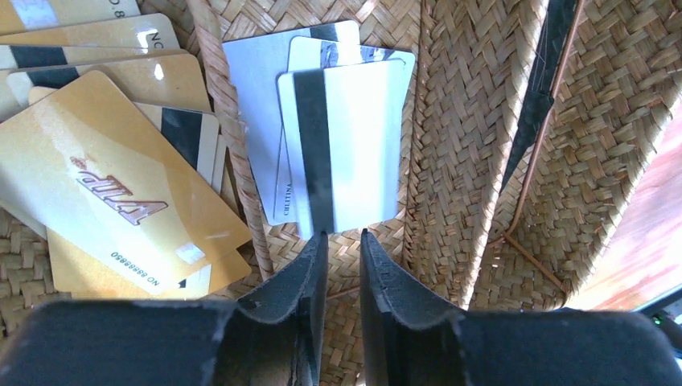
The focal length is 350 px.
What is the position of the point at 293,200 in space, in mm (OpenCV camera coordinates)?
(-26, 2, 167)

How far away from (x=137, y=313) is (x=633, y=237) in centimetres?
43.1

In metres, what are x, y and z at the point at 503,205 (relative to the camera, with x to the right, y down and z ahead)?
(0.104, 0.006, 0.231)

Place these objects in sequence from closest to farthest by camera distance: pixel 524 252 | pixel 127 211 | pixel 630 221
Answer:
pixel 127 211 < pixel 524 252 < pixel 630 221

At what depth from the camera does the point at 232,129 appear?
0.281 feet

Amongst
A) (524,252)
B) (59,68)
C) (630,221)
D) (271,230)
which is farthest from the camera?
(630,221)

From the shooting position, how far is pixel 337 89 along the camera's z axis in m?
0.144

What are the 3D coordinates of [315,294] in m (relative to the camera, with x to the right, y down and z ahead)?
(-0.008, 0.025, 0.088)

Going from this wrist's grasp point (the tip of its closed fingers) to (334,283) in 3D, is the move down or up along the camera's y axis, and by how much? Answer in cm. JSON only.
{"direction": "down", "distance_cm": 3.6}

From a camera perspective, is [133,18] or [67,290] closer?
[133,18]

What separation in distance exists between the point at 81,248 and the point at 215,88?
9.9cm

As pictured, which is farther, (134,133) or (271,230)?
(271,230)

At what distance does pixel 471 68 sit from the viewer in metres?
0.126

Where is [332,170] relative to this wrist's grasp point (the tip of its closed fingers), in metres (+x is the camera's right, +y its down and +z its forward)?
(-0.006, -0.029, 0.015)

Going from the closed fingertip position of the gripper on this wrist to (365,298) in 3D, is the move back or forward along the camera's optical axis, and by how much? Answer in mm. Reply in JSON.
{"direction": "back", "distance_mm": 36}

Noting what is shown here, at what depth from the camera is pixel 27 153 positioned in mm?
110

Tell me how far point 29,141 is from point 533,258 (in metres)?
0.257

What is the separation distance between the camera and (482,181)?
13.3cm

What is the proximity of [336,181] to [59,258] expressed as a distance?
0.116 meters

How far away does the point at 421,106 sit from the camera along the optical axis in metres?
0.162

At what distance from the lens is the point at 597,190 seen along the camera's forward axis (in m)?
0.179

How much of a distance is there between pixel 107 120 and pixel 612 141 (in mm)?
214

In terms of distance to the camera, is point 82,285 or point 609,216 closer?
point 82,285

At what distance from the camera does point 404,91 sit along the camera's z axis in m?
0.155

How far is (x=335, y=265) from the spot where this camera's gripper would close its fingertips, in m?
0.062

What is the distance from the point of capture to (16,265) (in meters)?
0.124

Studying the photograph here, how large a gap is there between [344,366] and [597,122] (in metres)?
0.179
